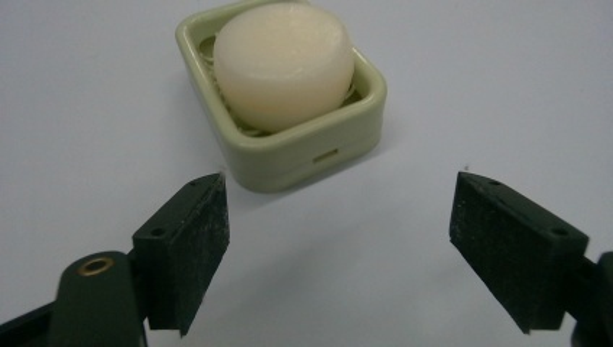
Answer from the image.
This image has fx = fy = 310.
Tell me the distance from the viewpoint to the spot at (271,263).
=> 13.7 cm.
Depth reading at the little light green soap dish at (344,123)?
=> 14.3 cm.
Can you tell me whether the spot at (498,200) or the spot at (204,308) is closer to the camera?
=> The spot at (498,200).
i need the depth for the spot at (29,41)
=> 24.0 cm.
